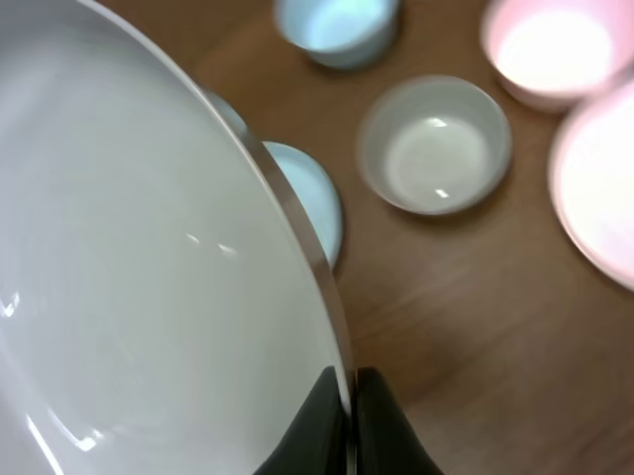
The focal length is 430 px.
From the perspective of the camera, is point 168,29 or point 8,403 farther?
point 168,29

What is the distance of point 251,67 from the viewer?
498mm

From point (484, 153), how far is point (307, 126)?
182 mm

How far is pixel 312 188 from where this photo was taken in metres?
0.428

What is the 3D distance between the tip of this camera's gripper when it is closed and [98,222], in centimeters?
9.3

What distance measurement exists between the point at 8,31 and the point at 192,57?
0.431m

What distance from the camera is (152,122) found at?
121mm

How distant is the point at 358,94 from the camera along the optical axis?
1.433 ft

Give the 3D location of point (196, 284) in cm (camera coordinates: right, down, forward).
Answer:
(-3.5, 1.4, 12.8)

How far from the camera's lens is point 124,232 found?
135mm

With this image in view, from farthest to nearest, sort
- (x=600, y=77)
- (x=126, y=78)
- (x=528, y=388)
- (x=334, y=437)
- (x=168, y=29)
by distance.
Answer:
(x=168, y=29) > (x=600, y=77) > (x=528, y=388) > (x=126, y=78) > (x=334, y=437)

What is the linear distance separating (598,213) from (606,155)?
5.1 cm

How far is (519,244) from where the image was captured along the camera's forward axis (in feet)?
1.125

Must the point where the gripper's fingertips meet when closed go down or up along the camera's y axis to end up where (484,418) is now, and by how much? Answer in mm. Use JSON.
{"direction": "down", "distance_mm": 106}

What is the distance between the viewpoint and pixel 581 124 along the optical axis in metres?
0.337

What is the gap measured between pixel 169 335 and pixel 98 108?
7.1 cm

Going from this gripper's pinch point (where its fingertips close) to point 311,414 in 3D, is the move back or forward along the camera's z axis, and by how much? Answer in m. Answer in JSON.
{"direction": "back", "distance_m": 0.024}

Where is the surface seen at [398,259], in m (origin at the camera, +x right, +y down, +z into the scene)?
(0.073, 0.019, 0.379)

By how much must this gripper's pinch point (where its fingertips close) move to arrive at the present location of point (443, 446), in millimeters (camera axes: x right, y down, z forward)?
(92, 129, 233)

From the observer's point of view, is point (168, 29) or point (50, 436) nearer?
point (50, 436)

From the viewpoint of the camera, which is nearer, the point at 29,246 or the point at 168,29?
the point at 29,246

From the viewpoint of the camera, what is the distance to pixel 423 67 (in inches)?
16.41

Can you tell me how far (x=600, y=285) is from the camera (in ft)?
1.029

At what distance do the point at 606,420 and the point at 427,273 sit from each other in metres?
0.168

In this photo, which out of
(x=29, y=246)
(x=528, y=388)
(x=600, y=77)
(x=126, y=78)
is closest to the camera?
(x=126, y=78)

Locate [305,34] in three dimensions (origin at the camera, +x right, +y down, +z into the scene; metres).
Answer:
(-0.011, -0.220, 0.463)
